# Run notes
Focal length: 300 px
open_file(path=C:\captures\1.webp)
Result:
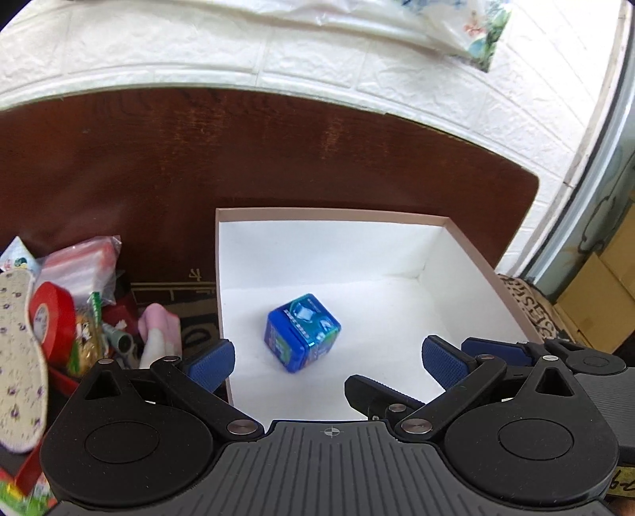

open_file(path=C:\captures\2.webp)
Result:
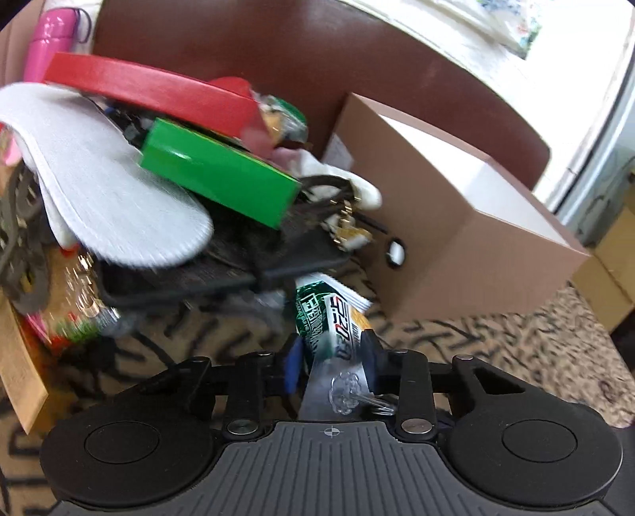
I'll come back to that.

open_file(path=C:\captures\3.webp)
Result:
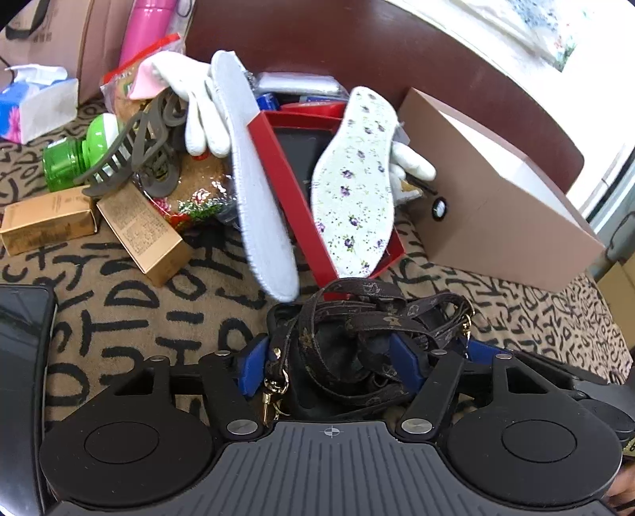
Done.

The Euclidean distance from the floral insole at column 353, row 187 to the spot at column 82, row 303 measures 21 cm.
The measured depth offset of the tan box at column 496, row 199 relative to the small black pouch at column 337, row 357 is 9 cm.
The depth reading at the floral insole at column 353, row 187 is 23 cm.
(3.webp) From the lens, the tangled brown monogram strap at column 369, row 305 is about 15 cm away.
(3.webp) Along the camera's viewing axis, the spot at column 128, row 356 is 13 cm out.
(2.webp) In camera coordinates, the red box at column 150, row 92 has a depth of 8 cm.
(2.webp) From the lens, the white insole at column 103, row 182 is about 8 cm away.
